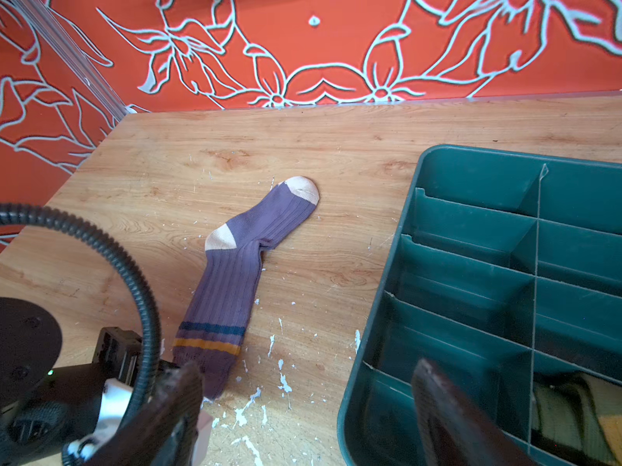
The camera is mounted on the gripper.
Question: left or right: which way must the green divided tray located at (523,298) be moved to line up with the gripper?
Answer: Left.

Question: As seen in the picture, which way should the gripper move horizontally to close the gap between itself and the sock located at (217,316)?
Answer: Left.

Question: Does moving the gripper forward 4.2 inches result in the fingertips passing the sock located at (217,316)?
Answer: Nope.

